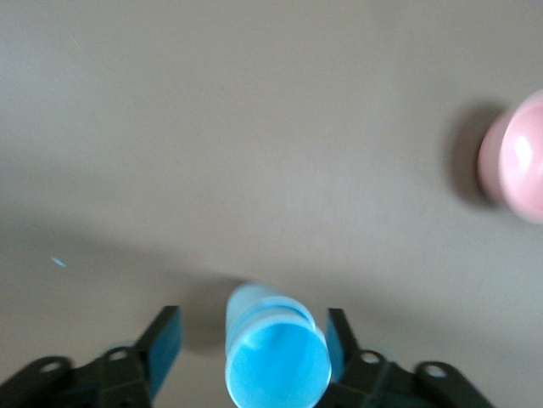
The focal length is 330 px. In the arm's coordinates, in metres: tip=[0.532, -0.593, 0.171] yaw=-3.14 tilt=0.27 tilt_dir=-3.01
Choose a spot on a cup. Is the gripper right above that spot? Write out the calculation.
Cup: pixel (277, 360)
Where the gripper would land: (219, 261)
Gap right in the picture ≈ 0.041 m
Gap up in the picture ≈ -0.075 m
Picture right, in the arm's axes = (cos(yaw), sin(yaw)) = (cos(-3.14), sin(-3.14)) = (-1.000, -0.002)
Picture up, in the arm's axes = (-sin(yaw), cos(yaw)) = (0.002, -1.000)
Move = gap right · picture right + gap up · picture up = 0.041 · (-1.000, -0.002) + (-0.075) · (0.002, -1.000) = (-0.041, 0.075) m
Target = tip + move = (0.532, -0.593) + (-0.041, 0.075) = (0.491, -0.518) m
Length of the move = √((-0.041)² + 0.075²) = 0.085 m
Lined up (within 0.02 m)? 0.085 ≥ 0.02, so no
